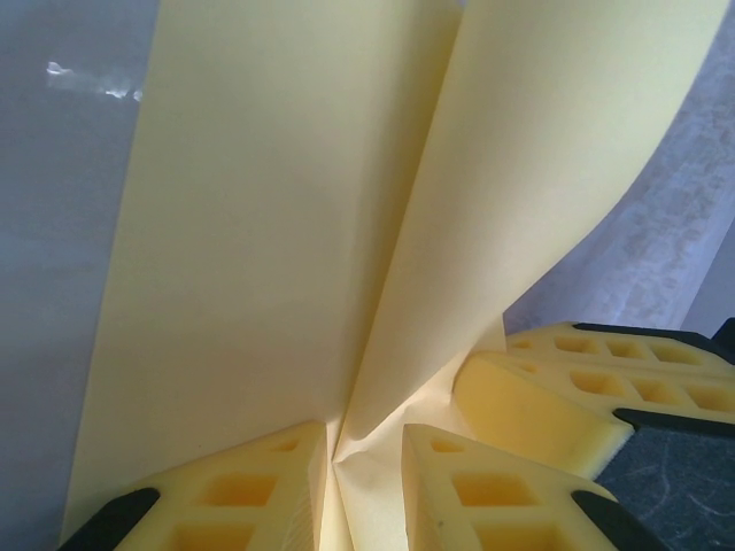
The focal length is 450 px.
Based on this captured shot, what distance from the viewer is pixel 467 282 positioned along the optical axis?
9.1cm

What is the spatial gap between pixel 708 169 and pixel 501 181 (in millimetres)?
228

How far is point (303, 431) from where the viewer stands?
84 mm

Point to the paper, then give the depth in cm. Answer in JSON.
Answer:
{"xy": [287, 230], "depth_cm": 6.6}

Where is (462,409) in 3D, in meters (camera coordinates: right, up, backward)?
(0.024, -0.030, -0.105)

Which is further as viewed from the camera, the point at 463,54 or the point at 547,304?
the point at 547,304

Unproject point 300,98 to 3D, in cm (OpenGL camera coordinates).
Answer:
(-0.8, 2.4, -5.9)

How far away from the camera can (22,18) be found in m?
0.039

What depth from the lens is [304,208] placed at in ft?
0.218

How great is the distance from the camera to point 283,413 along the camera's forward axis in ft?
0.264

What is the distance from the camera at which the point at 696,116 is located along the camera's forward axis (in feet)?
0.615

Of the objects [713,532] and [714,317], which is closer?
[713,532]

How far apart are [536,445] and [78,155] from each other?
8.7cm

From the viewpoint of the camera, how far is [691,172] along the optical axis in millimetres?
220

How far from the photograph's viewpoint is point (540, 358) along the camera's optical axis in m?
0.098

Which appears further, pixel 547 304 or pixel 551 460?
pixel 547 304
